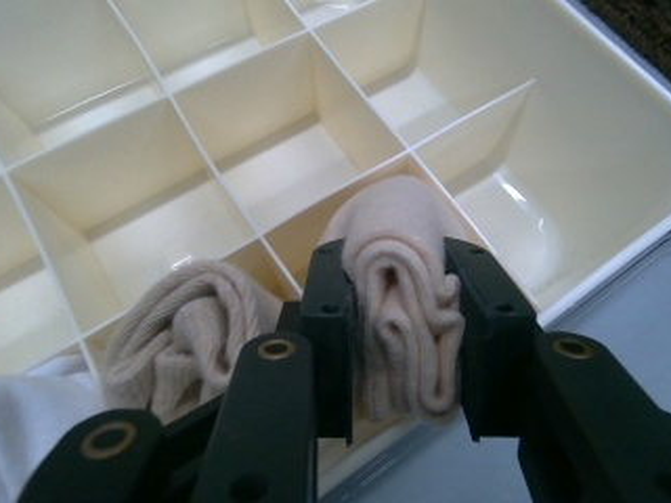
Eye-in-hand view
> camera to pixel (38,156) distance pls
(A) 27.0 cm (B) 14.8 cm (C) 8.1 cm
(B) 14.8 cm
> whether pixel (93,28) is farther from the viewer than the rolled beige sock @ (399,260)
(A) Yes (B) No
(A) Yes
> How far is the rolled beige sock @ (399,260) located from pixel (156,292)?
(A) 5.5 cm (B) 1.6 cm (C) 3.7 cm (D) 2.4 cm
(A) 5.5 cm
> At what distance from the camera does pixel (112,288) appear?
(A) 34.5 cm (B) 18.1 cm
(B) 18.1 cm
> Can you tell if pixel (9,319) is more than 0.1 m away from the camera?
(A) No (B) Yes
(B) Yes
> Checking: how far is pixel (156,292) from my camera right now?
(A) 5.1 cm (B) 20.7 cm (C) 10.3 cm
(C) 10.3 cm
